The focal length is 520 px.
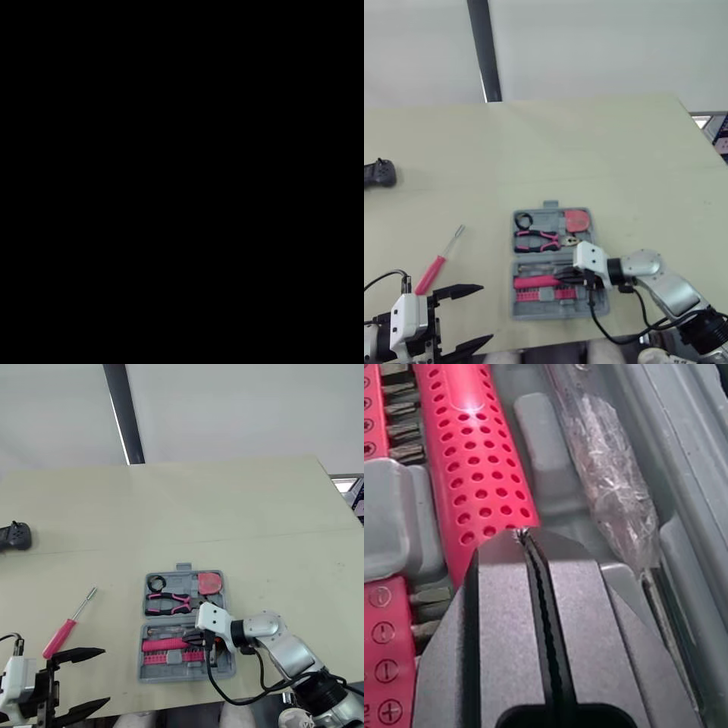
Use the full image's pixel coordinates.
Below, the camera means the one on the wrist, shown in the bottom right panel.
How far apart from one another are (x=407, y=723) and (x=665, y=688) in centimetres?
5.4

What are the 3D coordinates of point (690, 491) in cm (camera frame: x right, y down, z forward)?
(3.1, -1.2, 11.8)

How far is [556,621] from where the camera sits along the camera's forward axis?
71 millimetres

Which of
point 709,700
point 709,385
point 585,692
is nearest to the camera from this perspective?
point 585,692

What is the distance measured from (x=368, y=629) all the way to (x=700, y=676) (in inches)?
2.59

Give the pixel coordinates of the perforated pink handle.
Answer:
(463, 432)

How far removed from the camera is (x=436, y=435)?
12.5 centimetres

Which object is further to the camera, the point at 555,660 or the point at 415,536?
the point at 415,536

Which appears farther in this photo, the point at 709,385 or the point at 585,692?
the point at 709,385

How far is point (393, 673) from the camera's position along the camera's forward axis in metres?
0.10

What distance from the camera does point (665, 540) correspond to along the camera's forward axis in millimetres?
117

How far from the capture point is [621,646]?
0.07 meters

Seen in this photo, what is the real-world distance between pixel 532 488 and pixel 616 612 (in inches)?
2.38

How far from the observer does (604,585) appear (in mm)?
80

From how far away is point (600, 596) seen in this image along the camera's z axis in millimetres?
77

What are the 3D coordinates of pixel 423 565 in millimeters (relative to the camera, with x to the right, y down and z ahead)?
(-27, 4, 114)

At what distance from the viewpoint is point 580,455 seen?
0.13 meters

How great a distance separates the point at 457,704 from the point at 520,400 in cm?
9.5
